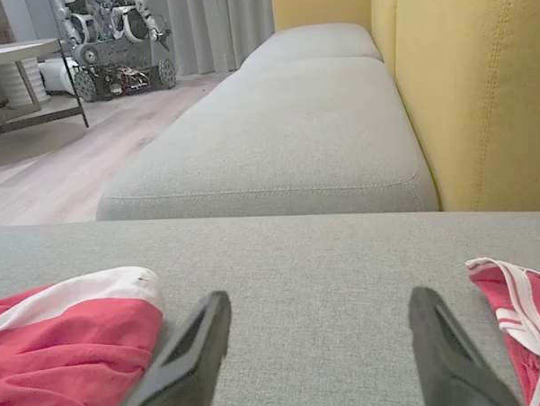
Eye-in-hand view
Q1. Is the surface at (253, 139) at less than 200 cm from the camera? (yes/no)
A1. Yes

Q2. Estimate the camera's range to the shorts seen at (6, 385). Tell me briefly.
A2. About 24.6 cm.

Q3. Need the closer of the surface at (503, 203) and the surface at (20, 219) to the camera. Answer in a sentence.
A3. It looks like the surface at (503, 203) is nearer.

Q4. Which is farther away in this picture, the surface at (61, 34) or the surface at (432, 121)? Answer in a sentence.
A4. That's the surface at (61, 34).

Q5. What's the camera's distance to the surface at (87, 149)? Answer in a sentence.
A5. I'd say 224.9 cm.

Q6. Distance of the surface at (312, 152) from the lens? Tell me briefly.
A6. Close to 74.4 cm.

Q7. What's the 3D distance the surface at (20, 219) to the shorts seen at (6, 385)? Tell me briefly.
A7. Straight line: 151.9 cm.

